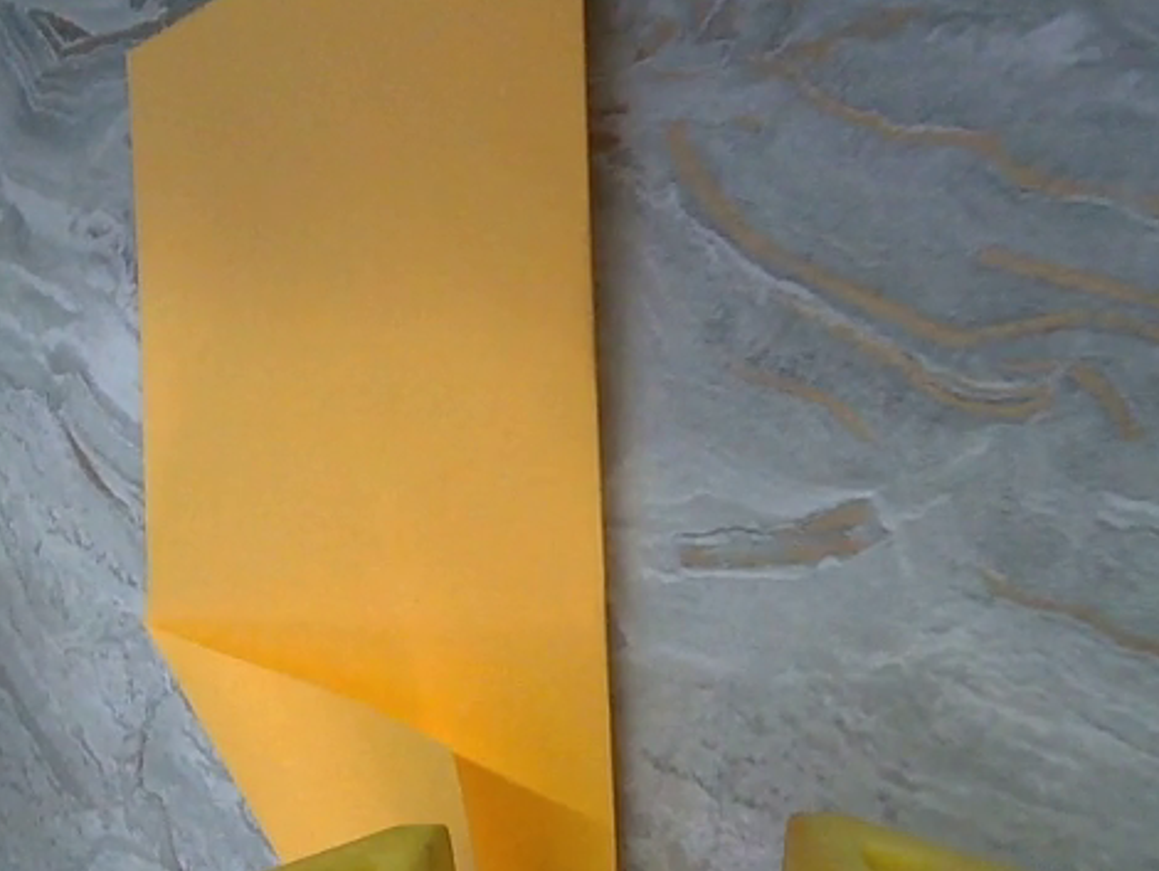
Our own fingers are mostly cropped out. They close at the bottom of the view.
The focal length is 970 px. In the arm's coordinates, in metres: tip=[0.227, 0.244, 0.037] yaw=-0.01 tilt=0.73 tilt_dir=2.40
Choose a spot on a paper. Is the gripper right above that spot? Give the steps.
Paper: at (378, 605)
Spot straight below the gripper: (726, 807)
Offset right in the image ≈ -0.054 m
Offset up in the image ≈ 0.021 m
Image right, in the arm's axes = (cos(yaw), sin(yaw)) = (cos(-0.01), sin(-0.01)) = (1.000, -0.010)
Image up, in the arm's axes = (-sin(yaw), cos(yaw)) = (0.010, 1.000)
Move = offset right × image right + offset up × image up = -0.054 × (1.000, -0.010) + 0.021 × (0.010, 1.000) = (-0.054, 0.022) m
Goal = tip + move = (0.227, 0.244) + (-0.054, 0.022) = (0.173, 0.266) m
Distance to move = √((-0.054)² + 0.022²) = 0.058 m
Lined up (within 0.02 m)? 0.058 ≥ 0.02, so no
